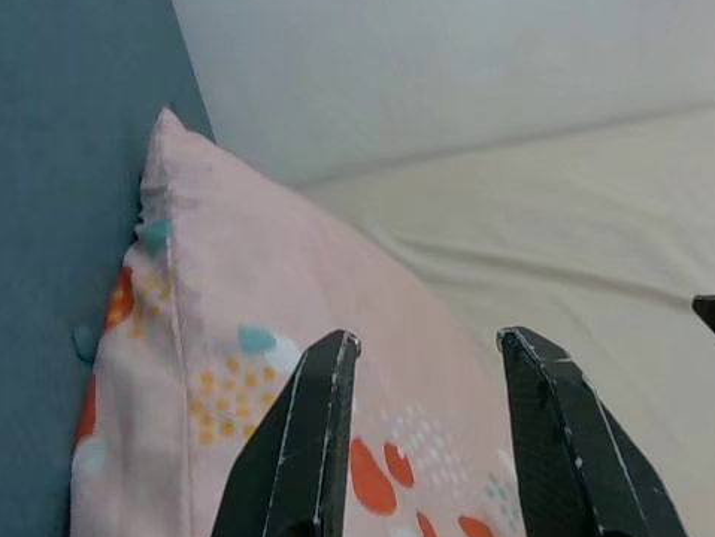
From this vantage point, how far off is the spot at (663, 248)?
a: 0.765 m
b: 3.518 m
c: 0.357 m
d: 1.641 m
a
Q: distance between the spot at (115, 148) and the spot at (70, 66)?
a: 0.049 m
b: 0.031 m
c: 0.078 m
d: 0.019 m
c
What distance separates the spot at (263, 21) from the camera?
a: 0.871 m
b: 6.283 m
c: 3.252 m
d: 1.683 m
a
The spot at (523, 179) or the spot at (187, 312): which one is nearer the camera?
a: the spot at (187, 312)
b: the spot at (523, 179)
a
